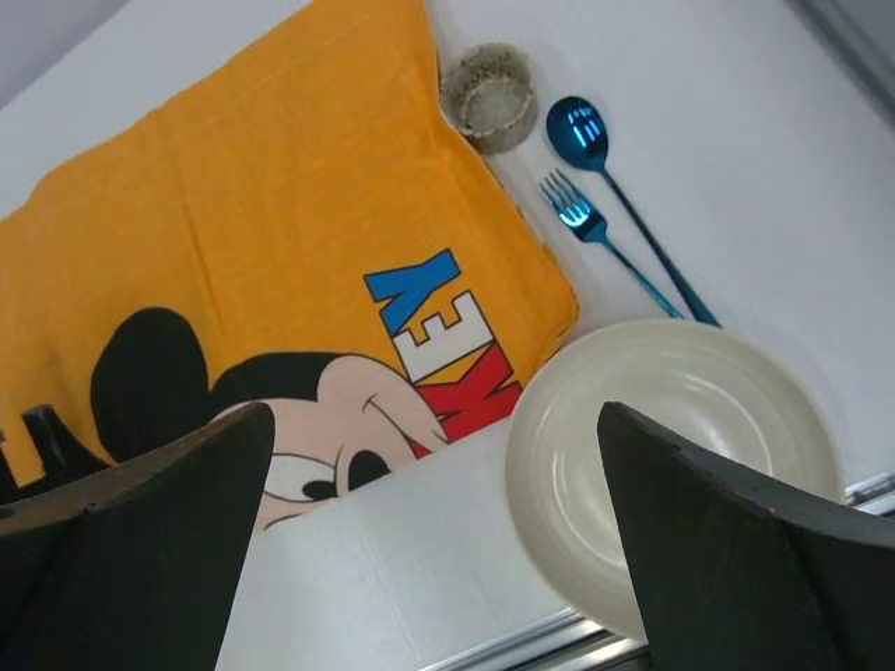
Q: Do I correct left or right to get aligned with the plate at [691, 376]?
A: right
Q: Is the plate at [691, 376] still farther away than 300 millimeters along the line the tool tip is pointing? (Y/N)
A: N
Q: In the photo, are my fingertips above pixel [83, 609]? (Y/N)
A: Y
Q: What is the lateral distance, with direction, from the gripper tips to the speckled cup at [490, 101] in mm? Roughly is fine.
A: right 38
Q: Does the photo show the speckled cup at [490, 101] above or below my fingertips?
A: above
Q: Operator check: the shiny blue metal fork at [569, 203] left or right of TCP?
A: right
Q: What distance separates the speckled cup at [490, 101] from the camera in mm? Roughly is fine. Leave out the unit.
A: 424
